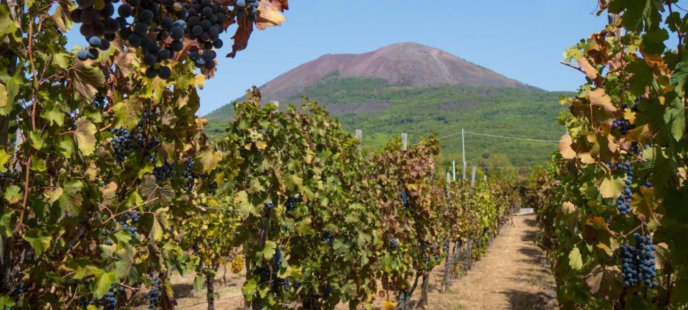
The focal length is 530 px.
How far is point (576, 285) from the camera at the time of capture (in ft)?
13.7

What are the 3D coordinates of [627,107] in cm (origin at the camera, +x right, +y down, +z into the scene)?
(202, -34, 381)

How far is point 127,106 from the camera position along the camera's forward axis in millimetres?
2924

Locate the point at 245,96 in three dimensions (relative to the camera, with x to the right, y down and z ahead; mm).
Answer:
(-1084, -643, 5879)

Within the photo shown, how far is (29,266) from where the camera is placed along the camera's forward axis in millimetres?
3059

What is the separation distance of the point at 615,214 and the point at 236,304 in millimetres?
9588

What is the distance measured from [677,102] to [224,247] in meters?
10.3

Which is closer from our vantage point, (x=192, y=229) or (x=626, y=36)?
(x=626, y=36)

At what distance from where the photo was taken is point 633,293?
3570 mm

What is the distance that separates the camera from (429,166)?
952 centimetres

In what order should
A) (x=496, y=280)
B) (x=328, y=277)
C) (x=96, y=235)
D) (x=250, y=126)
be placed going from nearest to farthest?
(x=96, y=235)
(x=250, y=126)
(x=328, y=277)
(x=496, y=280)

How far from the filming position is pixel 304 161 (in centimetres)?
614

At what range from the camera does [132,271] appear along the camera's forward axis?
2908 millimetres

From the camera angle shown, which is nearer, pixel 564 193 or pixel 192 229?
pixel 564 193

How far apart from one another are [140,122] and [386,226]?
5.62 meters

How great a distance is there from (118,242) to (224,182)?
283cm

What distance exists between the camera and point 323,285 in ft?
22.5

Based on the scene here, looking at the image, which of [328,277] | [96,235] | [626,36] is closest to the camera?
[96,235]

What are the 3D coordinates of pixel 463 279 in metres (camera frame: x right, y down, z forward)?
(3.44, 3.58, 15.41)

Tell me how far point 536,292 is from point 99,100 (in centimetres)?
1228

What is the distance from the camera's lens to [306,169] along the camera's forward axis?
6.48m

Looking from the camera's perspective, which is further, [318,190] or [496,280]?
[496,280]

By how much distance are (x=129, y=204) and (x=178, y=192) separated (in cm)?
43
